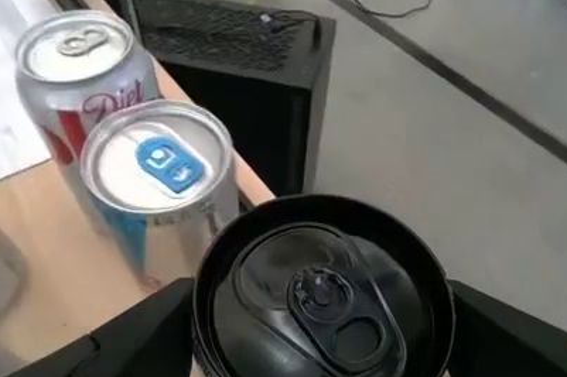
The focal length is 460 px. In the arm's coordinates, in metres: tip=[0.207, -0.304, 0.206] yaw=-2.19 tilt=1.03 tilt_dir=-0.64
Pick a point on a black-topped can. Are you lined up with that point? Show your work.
Black-topped can: at (324, 312)
Spot straight below the gripper: (319, 299)
Offset right in the image ≈ -0.001 m
Offset up in the image ≈ -0.009 m
Image right, in the arm's axes = (cos(yaw), sin(yaw)) = (cos(-2.19), sin(-2.19)) = (-0.580, -0.814)
Image up, in the arm's axes = (-sin(yaw), cos(yaw)) = (0.814, -0.580)
Move = offset right × image right + offset up × image up = -0.001 × (-0.580, -0.814) + (-0.009) × (0.814, -0.580) = (-0.007, 0.006) m
Target = tip + move = (0.207, -0.304) + (-0.007, 0.006) = (0.200, -0.298) m
Distance to move = √((-0.007)² + 0.006²) = 0.009 m
Lined up (within 0.02 m)? 0.009 < 0.02, so yes
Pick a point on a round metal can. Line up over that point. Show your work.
Round metal can: at (86, 76)
Spot straight below the gripper: (319, 299)
Offset right in the image ≈ -0.095 m
Offset up in the image ≈ 0.124 m
Image right, in the arm's axes = (cos(yaw), sin(yaw)) = (cos(-2.19), sin(-2.19)) = (-0.580, -0.814)
Image up, in the arm's axes = (-sin(yaw), cos(yaw)) = (0.814, -0.580)
Move = offset right × image right + offset up × image up = -0.095 × (-0.580, -0.814) + 0.124 × (0.814, -0.580) = (0.156, 0.005) m
Target = tip + move = (0.207, -0.304) + (0.156, 0.005) = (0.363, -0.299) m
Distance to move = √(0.156² + 0.005²) = 0.156 m
Lined up to begin with (within 0.02 m)? 0.156 ≥ 0.02, so no
